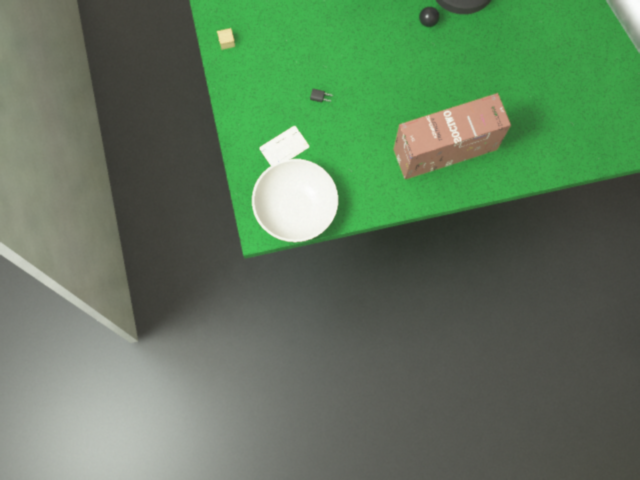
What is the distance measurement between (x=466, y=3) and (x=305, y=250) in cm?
84.2

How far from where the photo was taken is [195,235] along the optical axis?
8.261 ft

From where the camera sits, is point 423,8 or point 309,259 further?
point 309,259

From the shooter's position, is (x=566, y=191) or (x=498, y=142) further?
(x=566, y=191)

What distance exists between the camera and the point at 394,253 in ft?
8.226

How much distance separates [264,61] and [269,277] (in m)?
0.720

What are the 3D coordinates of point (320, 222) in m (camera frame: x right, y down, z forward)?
(0.001, -0.034, 1.845)

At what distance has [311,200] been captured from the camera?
6.133ft

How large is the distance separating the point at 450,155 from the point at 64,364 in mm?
1205

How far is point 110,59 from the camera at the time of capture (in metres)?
2.640

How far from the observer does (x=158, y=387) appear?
7.943 ft

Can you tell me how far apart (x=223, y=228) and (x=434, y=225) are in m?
0.568

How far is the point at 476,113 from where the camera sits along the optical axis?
176.8 centimetres

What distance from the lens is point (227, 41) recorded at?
192.5 centimetres

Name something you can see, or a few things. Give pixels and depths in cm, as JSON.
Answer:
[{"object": "card", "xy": [284, 146], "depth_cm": 190.0}, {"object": "block", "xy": [226, 38], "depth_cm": 192.7}]

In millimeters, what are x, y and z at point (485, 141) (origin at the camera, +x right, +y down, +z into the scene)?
(320, -190, 1812)

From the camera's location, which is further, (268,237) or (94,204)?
(94,204)

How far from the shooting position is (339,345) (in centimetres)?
244.8
